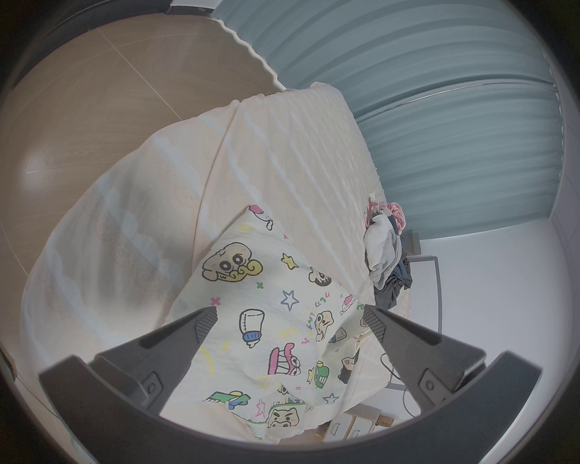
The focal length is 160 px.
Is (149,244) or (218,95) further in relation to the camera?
(218,95)

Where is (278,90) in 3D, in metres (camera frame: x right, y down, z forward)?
(-0.096, -1.199, 1.049)

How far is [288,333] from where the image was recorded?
151mm

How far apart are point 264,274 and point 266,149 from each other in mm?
195

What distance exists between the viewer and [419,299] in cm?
129.6

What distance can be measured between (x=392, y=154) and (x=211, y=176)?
1.562 meters

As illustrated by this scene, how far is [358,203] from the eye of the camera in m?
0.525

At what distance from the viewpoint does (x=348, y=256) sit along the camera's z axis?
1.312ft

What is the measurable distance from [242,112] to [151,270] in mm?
250

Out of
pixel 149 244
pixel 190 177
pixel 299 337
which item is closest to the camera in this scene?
pixel 149 244

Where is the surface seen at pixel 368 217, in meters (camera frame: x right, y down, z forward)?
(0.307, -0.057, 0.571)

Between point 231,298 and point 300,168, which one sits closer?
point 231,298

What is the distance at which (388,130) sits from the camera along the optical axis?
102.1 cm

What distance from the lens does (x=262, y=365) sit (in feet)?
0.391

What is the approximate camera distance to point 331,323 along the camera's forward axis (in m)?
0.215

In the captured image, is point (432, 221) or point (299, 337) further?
point (432, 221)

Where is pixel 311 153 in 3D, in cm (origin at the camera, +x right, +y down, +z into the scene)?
(5.1, -18.2, 34.0)

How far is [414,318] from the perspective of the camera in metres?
1.207

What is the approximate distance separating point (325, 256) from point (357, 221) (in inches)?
9.88

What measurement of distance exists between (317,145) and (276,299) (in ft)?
1.225

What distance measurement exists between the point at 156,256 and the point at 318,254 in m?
0.255

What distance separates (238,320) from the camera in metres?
0.114

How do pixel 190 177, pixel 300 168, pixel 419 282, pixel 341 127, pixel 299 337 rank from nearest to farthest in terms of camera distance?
pixel 190 177
pixel 299 337
pixel 300 168
pixel 341 127
pixel 419 282
